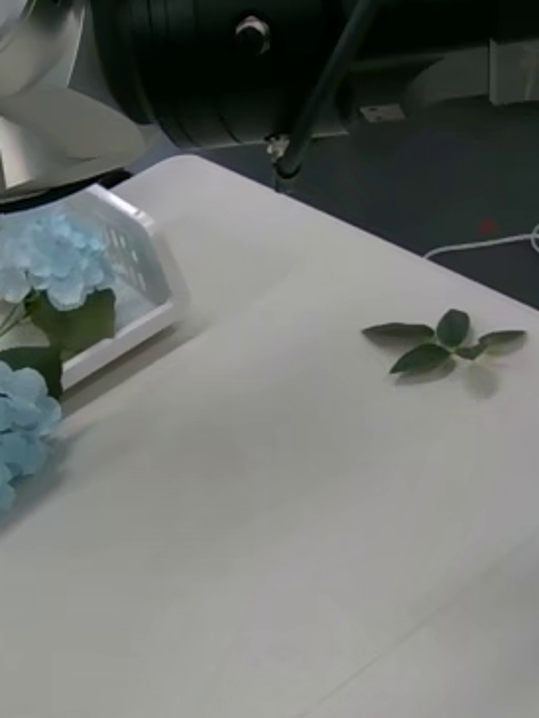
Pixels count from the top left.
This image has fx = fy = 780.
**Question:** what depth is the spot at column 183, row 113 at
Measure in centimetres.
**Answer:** 29 centimetres

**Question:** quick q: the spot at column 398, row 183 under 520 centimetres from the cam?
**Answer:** yes

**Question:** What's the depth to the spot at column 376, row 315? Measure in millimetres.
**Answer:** 802 millimetres

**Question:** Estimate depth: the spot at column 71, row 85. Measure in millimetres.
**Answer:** 272 millimetres

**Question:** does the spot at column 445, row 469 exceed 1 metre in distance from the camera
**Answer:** no

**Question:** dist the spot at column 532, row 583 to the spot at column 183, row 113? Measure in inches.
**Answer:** 16 inches

